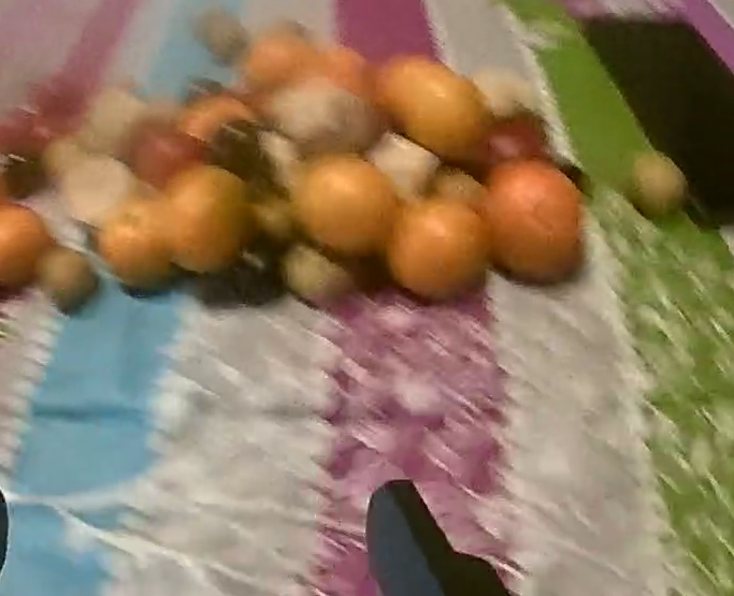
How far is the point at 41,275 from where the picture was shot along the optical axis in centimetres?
25.8

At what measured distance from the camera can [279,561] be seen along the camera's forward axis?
184 millimetres

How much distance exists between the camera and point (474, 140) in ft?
0.88

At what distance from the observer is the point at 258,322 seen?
24.9 cm

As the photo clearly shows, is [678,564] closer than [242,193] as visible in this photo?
Yes

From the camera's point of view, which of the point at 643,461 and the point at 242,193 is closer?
the point at 643,461

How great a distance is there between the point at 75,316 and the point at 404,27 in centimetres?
25.5

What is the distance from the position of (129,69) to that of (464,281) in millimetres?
278

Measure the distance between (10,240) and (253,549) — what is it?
0.17 metres

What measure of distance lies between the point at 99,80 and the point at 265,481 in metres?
0.31

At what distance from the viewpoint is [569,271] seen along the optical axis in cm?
25.2

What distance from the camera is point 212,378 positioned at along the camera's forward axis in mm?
232

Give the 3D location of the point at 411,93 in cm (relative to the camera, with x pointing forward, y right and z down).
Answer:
(27.1, 2.2, -8.5)

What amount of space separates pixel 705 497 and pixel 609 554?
4.0 centimetres

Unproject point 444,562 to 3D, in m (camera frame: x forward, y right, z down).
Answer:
(0.094, 0.013, 0.039)

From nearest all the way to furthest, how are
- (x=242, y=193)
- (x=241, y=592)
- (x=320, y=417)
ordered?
(x=241, y=592) → (x=320, y=417) → (x=242, y=193)

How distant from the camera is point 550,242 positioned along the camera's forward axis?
23.5 centimetres

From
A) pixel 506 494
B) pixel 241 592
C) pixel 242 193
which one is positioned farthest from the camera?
pixel 242 193

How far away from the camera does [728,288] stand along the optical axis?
0.24 m

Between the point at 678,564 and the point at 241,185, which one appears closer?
the point at 678,564

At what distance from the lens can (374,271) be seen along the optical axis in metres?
0.26

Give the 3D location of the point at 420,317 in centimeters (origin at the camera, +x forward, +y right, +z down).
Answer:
(24.6, 2.0, 0.7)

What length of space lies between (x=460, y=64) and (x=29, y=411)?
0.28 metres
